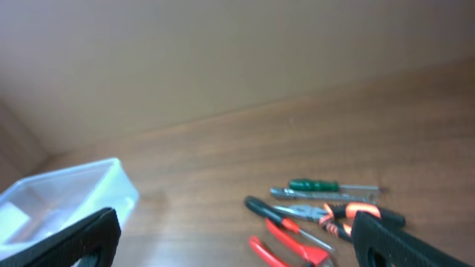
Is the gripper to the left of the green handle at (300, 185) in the image? Yes or no?
Answer:
yes
At what distance from the camera does the green handle at (300, 185) appear in mm? Answer in a sentence.
Answer:
I'd estimate 365 mm.
What lateral correction lines the TCP up with the dark tool handle at (344, 211) in mm? Answer in a sentence.
Answer:
I'd say 140 mm right.
Suppose you drive the end effector forward by 70 mm. Would you still come up short of the dark tool handle at (344, 211)? Yes or no?
Answer:
yes
